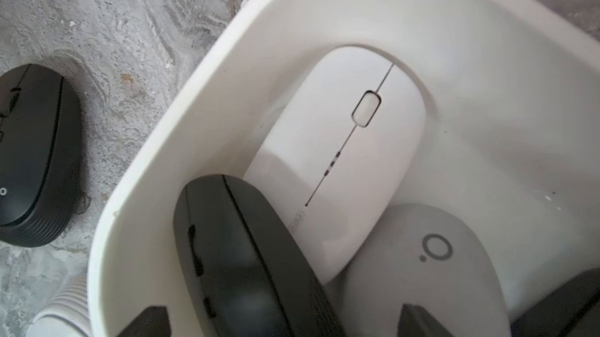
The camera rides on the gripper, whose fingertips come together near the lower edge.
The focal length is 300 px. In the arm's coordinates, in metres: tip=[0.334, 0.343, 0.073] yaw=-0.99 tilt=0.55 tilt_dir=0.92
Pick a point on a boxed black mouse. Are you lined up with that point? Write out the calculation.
Boxed black mouse: pixel (260, 295)
Spot straight below the gripper: (288, 321)
Error right in the image ≈ -0.007 m
Error up in the image ≈ 0.009 m
Image right, in the arm's axes = (cos(yaw), sin(yaw)) = (cos(-0.99), sin(-0.99)) = (0.549, -0.836)
Image up, in the arm's axes = (-sin(yaw), cos(yaw)) = (0.836, 0.549)
Move = error right × image right + error up × image up = -0.007 × (0.549, -0.836) + 0.009 × (0.836, 0.549) = (0.004, 0.011) m
Target = tip + move = (0.334, 0.343) + (0.004, 0.011) = (0.338, 0.354) m
Distance to move = √(0.004² + 0.011²) = 0.012 m
Lined up (within 0.02 m)? 0.012 < 0.02, so yes
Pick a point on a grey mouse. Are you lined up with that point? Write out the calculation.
Grey mouse: pixel (431, 258)
Spot straight below the gripper: (288, 321)
Error right in the image ≈ 0.051 m
Error up in the image ≈ 0.013 m
Image right, in the arm's axes = (cos(yaw), sin(yaw)) = (cos(-0.99), sin(-0.99)) = (0.549, -0.836)
Image up, in the arm's axes = (-sin(yaw), cos(yaw)) = (0.836, 0.549)
Move = error right × image right + error up × image up = 0.051 × (0.549, -0.836) + 0.013 × (0.836, 0.549) = (0.039, -0.035) m
Target = tip + move = (0.334, 0.343) + (0.039, -0.035) = (0.373, 0.308) m
Distance to move = √(0.039² + (-0.035)²) = 0.052 m
Lined up (within 0.02 m)? 0.052 ≥ 0.02, so no
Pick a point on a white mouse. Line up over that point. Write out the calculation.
White mouse: pixel (348, 147)
Spot straight below the gripper: (288, 321)
Error right in the image ≈ 0.020 m
Error up in the image ≈ 0.054 m
Image right, in the arm's axes = (cos(yaw), sin(yaw)) = (cos(-0.99), sin(-0.99)) = (0.549, -0.836)
Image up, in the arm's axes = (-sin(yaw), cos(yaw)) = (0.836, 0.549)
Move = error right × image right + error up × image up = 0.020 × (0.549, -0.836) + 0.054 × (0.836, 0.549) = (0.056, 0.013) m
Target = tip + move = (0.334, 0.343) + (0.056, 0.013) = (0.390, 0.356) m
Distance to move = √(0.056² + 0.013²) = 0.057 m
Lined up already (within 0.02 m)? 0.057 ≥ 0.02, so no
